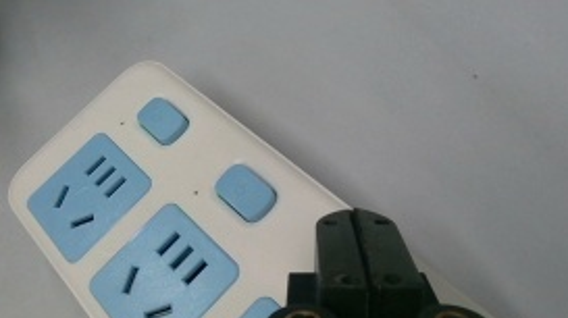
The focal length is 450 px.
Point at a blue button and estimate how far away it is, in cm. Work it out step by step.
Pixel: (246, 192)
Edges: (233, 206), (260, 177)
Apparent size = √((260 − 233)² + (206 − 177)²) = 40 px
Real size ≈ 1.1 cm
Distance from the camera = focal length × real size / apparent size = 450 × 1.1 / 40 = 12.4 cm
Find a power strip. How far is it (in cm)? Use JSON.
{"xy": [167, 208], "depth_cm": 13.2}
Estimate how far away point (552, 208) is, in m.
0.134
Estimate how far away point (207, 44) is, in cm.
19.8
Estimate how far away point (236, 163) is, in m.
0.133
